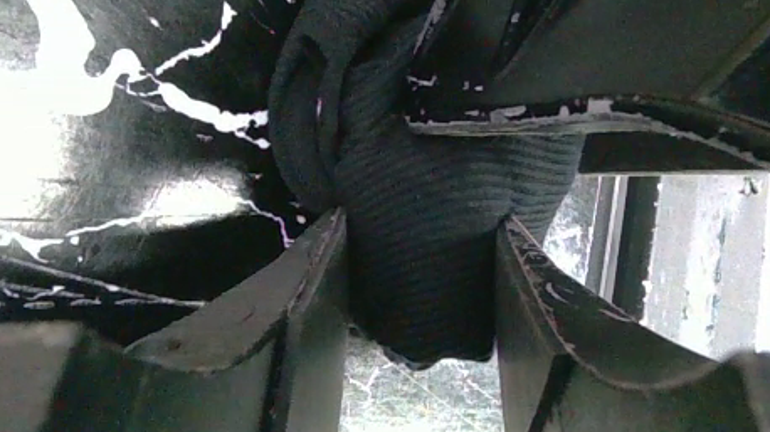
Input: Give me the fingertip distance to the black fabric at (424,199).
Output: 2.0 centimetres
